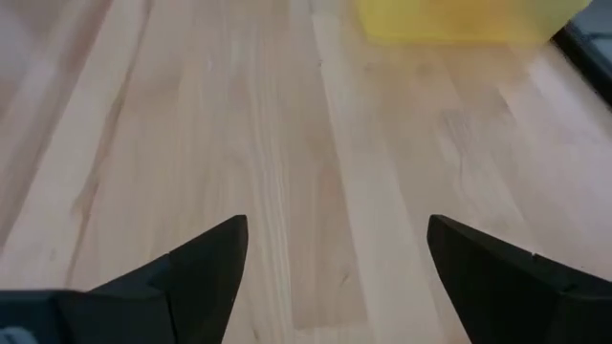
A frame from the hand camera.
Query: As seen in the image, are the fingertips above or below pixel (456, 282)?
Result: above
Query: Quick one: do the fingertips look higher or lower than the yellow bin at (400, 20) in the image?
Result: lower
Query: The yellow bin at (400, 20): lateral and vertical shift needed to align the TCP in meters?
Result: right by 0.091 m; up by 0.094 m
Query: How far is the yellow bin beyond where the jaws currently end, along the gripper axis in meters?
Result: 0.279 m
